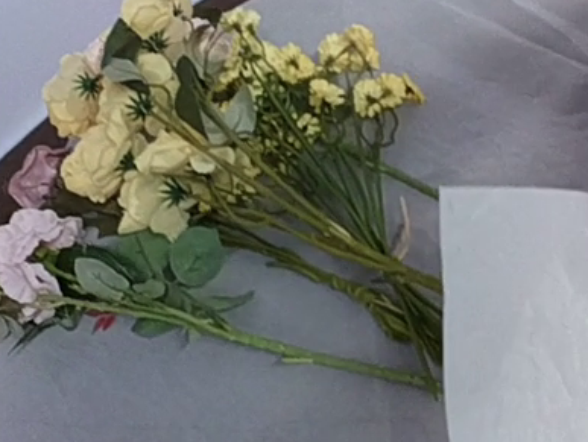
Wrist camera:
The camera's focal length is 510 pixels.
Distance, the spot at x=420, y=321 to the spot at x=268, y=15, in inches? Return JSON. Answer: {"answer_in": 12.9}
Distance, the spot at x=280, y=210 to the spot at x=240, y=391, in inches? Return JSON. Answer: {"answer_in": 4.3}
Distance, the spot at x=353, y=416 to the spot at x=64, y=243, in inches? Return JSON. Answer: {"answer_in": 8.4}
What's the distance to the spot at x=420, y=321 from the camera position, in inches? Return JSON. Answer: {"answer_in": 9.8}
